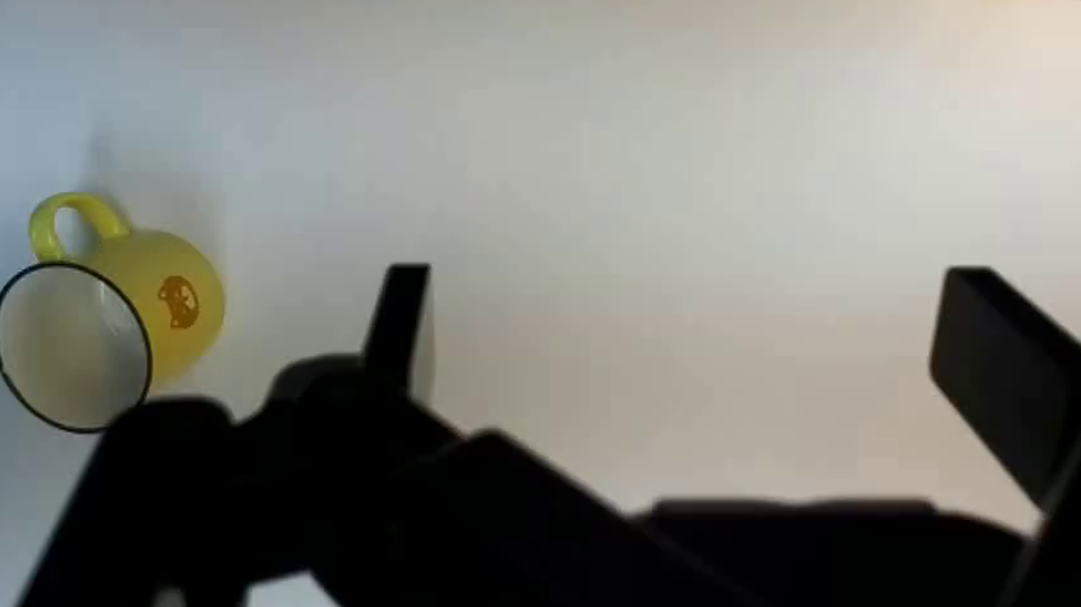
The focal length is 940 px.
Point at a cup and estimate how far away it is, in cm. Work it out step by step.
Pixel: (78, 352)
Opposite edges: (51, 422), (146, 229)
Size in pixels = sqrt((146 - 51)^2 + (422 - 229)^2) = 215 px
Actual size: about 11.6 cm
Depth = focal length * actual size / size in pixels = 940 * 11.6 / 215 = 50.7 cm
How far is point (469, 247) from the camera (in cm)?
52.9
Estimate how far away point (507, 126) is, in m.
0.510
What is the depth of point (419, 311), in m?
0.140
